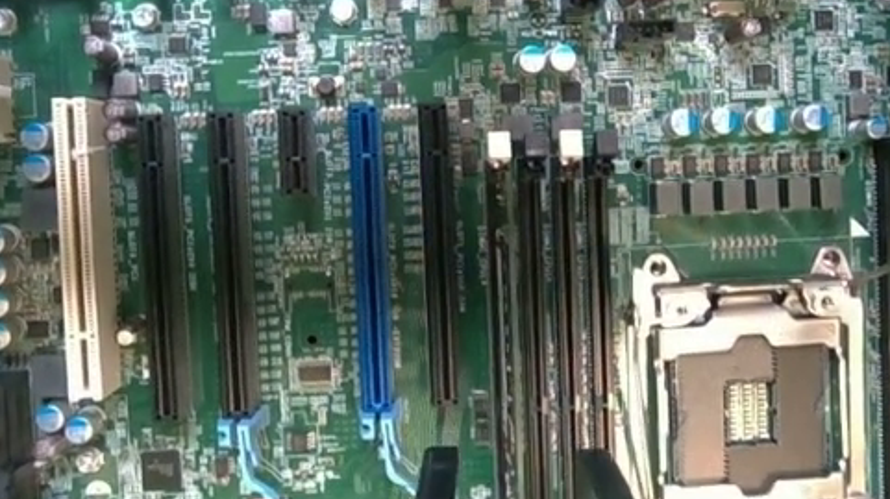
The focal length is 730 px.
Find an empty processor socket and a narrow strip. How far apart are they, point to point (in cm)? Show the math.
Empty processor socket: at (757, 411), depth ~ 22.9 cm
Narrow strip: at (535, 318), depth ~ 22.3 cm
Offset across the image ~ 7.7 cm
Depth offset = 22.9 - 22.3 = 0.6 cm
Distance = sqrt(offset across the image**2 + depth offset**2) = sqrt(7.7**2 + 0.6**2) = 7.7 cm
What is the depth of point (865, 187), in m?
0.231
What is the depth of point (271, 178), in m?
0.220
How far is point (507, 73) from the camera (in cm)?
22.3
